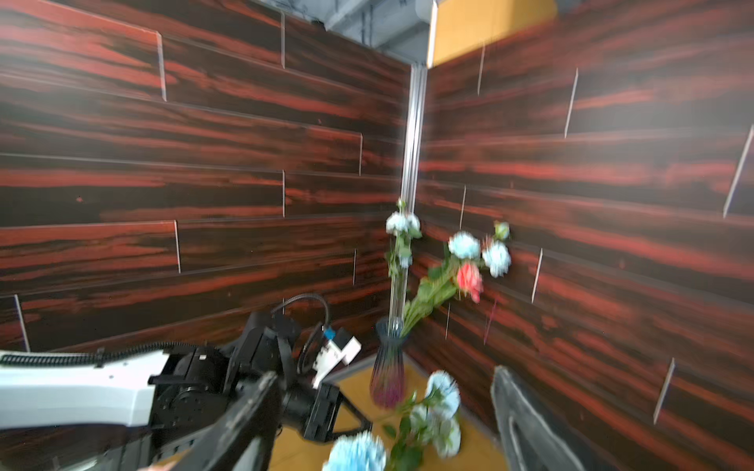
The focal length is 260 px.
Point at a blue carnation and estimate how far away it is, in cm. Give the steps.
Location: (357, 453)
Endpoints: (330, 451), (385, 451)
Size in the image = 385 - 330 = 55 px
Real size ≈ 6.2 cm
Distance from the camera = focal length * real size / size in the image = 260 * 6.2 / 55 = 29.3 cm
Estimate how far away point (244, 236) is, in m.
0.667
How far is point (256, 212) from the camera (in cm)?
67.2
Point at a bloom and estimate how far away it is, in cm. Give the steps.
Location: (462, 244)
Endpoints: (448, 245), (479, 245)
Size in the image = 479 - 448 = 31 px
Real size ≈ 7.1 cm
Distance from the camera = focal length * real size / size in the image = 260 * 7.1 / 31 = 59.5 cm
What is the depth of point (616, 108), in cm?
46.3
